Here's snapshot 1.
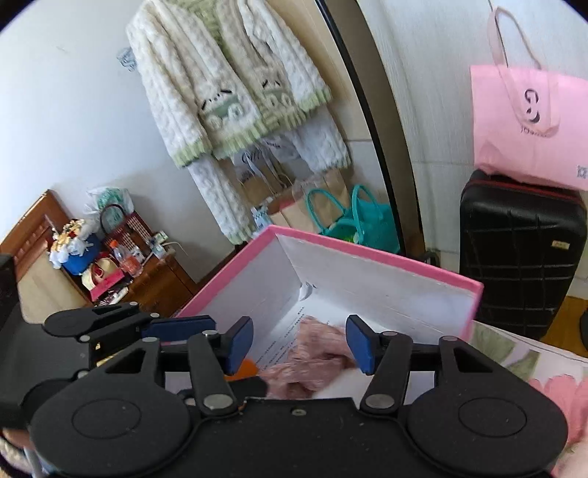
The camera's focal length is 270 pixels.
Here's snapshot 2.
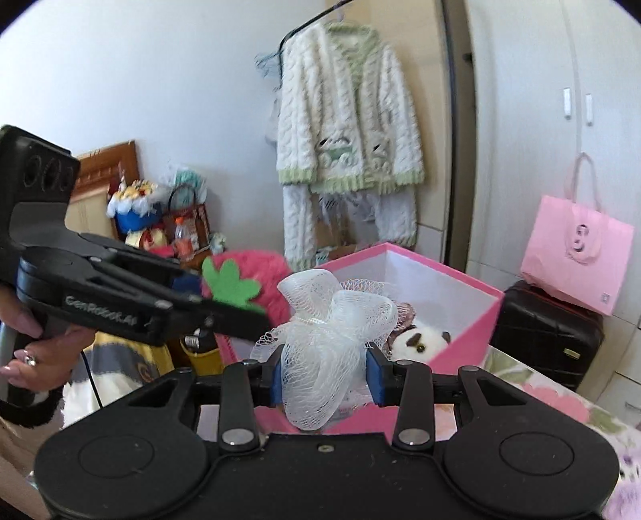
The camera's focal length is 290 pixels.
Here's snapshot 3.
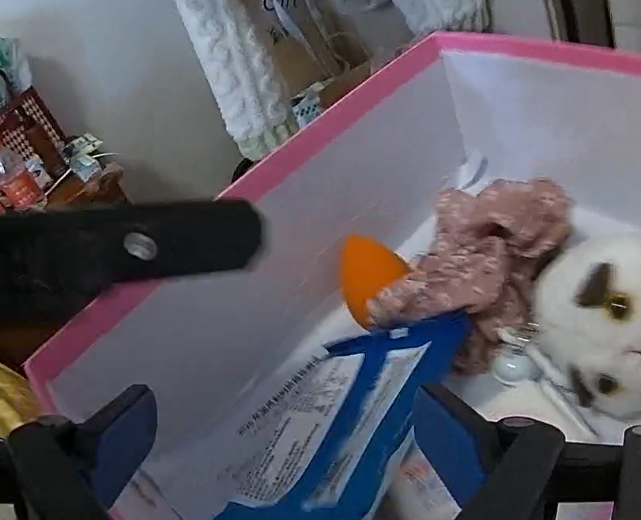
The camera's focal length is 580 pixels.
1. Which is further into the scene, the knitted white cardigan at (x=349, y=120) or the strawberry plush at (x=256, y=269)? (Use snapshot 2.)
The knitted white cardigan.
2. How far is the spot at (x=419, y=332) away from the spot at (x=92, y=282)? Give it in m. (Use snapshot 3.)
0.188 metres.
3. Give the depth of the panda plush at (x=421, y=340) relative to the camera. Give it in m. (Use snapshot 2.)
0.302 metres.
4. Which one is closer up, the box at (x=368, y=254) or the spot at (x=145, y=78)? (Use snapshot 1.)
The box at (x=368, y=254).
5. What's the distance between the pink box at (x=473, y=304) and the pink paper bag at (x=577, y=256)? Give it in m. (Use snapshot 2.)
0.552 metres.
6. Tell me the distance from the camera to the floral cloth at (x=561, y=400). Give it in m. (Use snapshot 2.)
0.273 metres.
